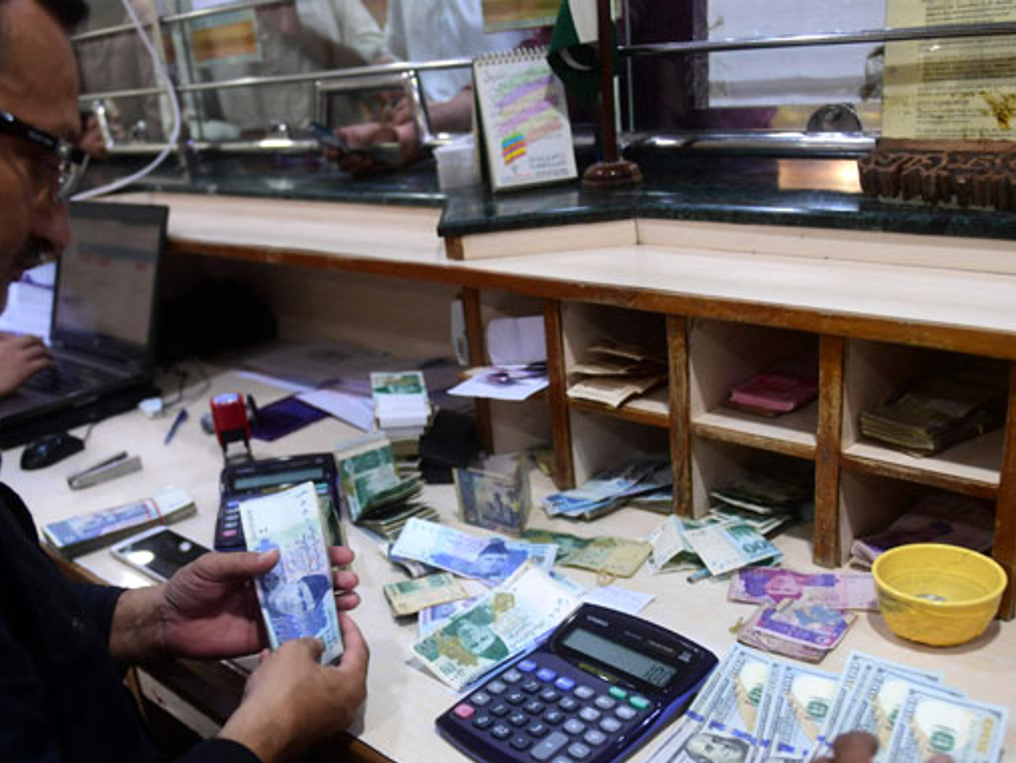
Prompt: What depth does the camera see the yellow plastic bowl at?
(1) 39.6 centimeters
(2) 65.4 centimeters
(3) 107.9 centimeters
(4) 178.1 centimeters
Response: (3)

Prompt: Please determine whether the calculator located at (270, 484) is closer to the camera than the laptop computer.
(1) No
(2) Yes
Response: (2)

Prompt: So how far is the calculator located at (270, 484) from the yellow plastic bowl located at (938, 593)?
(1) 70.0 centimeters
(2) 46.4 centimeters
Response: (1)

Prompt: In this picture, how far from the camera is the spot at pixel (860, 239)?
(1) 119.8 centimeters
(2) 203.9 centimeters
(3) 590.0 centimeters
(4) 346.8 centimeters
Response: (1)

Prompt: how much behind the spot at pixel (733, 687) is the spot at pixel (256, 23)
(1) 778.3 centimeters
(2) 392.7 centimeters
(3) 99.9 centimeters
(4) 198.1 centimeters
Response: (3)

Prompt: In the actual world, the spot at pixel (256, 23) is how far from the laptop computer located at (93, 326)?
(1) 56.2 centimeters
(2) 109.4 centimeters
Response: (1)

